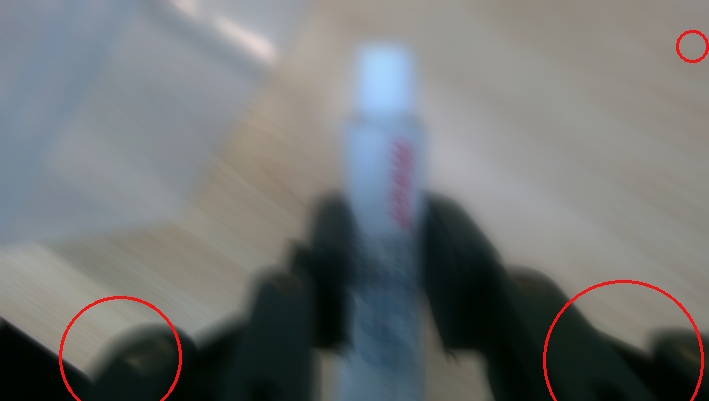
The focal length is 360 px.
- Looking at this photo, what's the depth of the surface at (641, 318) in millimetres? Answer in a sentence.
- The depth is 159 mm.
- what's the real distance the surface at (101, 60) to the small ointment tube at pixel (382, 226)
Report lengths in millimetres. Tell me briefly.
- About 172 mm apart.
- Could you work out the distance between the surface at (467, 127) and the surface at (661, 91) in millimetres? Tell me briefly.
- 85 mm
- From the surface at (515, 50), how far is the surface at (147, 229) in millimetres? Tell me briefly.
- Somewhere around 191 mm.
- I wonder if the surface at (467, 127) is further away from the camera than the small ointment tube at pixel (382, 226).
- Yes
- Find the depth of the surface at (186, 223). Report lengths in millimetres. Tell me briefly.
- 173 mm.
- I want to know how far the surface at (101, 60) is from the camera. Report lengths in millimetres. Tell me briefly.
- Estimated at 175 mm.
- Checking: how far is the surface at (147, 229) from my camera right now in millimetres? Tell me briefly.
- Approximately 175 mm.
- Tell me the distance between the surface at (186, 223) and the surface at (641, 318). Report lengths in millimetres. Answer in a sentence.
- It's about 212 mm.
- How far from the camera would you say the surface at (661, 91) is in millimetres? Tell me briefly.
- Close to 159 mm.
